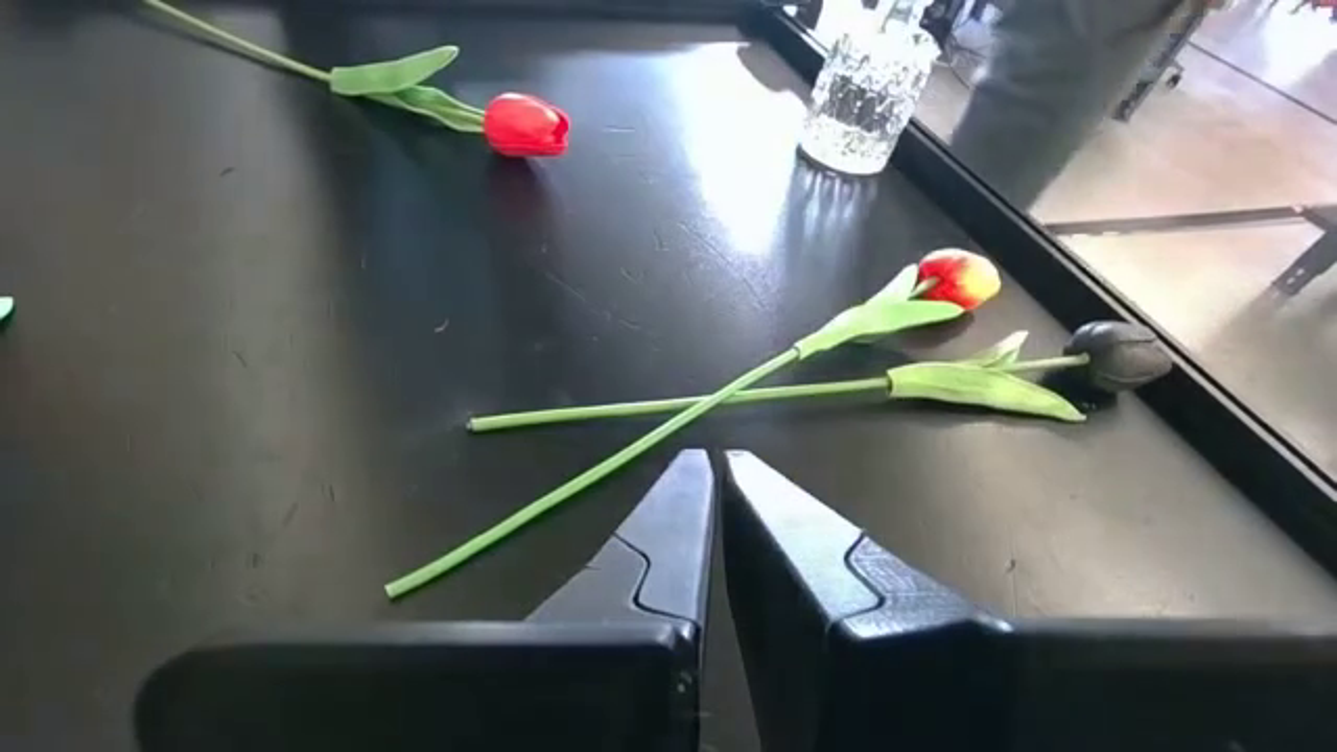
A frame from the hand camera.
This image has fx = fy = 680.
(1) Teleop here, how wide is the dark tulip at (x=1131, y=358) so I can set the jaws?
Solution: 38 millimeters
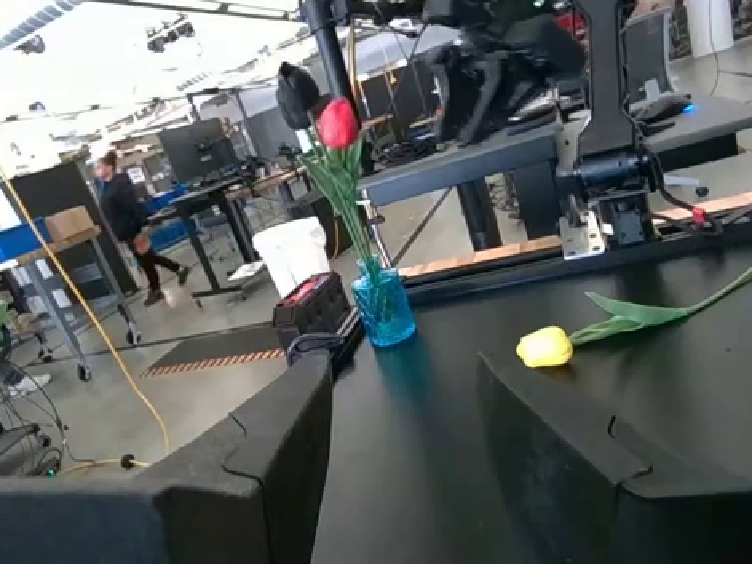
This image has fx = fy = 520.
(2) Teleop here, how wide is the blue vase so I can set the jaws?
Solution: 60 millimeters
